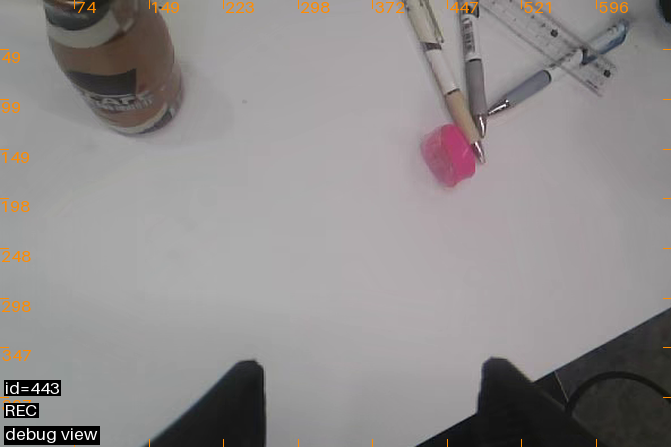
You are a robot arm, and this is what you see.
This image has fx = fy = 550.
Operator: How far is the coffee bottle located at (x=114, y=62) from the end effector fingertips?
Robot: about 224 mm
